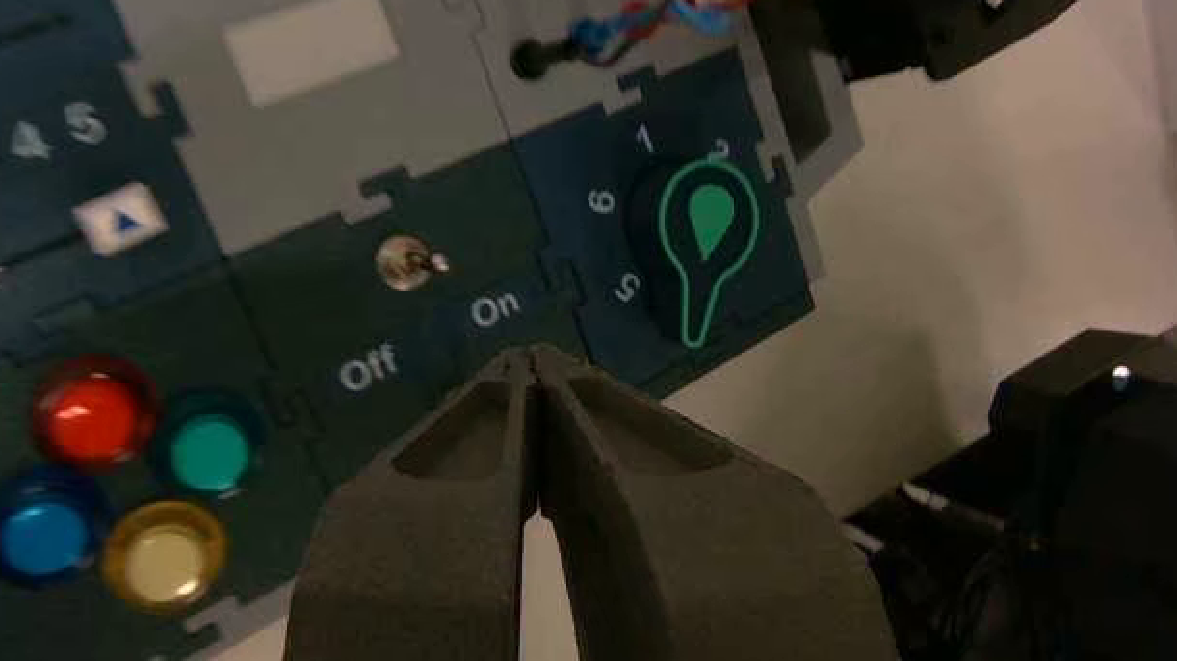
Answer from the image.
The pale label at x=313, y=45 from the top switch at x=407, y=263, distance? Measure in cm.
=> 7.3
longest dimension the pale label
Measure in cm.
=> 4.8
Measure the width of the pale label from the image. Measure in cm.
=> 2.6
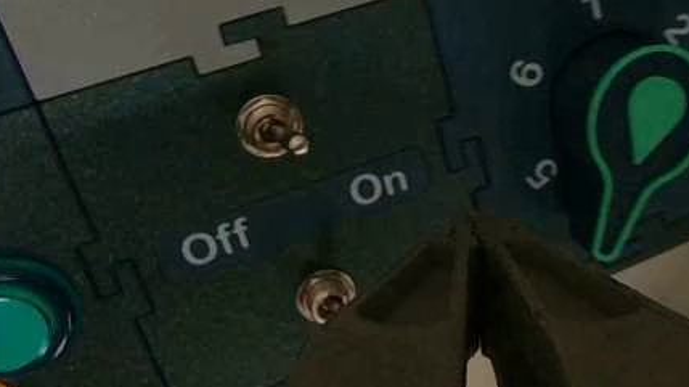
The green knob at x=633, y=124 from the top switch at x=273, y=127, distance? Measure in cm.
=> 9.8
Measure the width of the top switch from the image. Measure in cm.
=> 1.8
